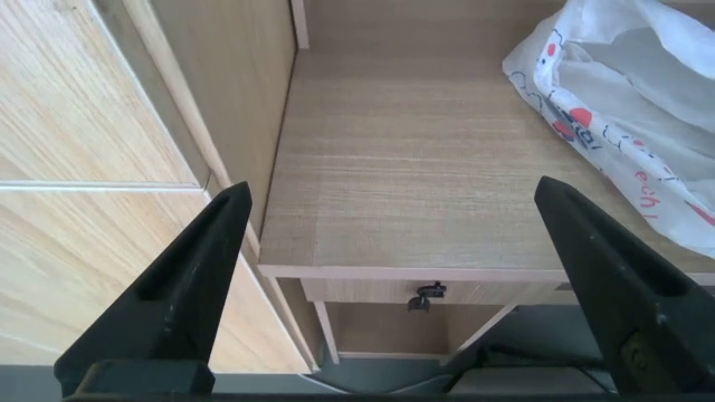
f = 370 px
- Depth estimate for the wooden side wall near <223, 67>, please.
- Roughly 25.3 cm
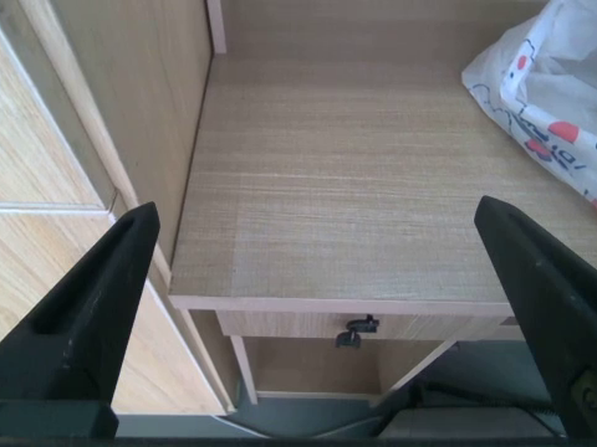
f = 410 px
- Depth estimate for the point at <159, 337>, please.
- Roughly 40.7 cm
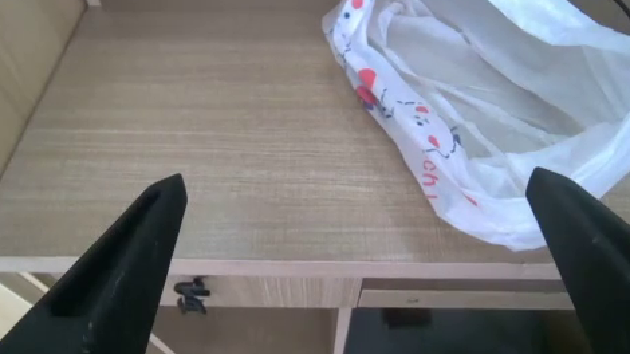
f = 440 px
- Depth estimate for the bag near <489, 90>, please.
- Roughly 44.0 cm
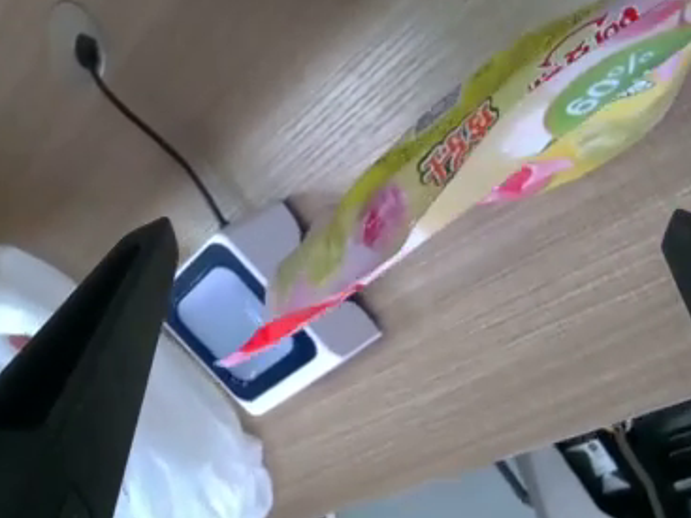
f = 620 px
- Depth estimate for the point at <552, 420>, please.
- Roughly 36.0 cm
